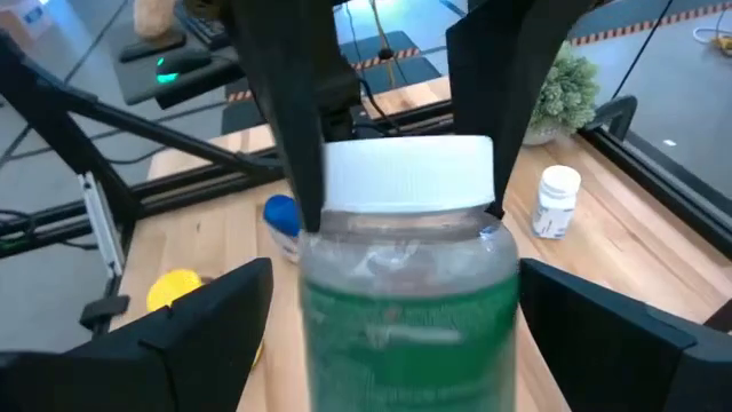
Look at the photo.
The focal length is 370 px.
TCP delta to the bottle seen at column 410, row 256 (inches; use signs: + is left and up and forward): +0.0, +0.6, -0.7
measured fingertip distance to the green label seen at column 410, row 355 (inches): 1.1
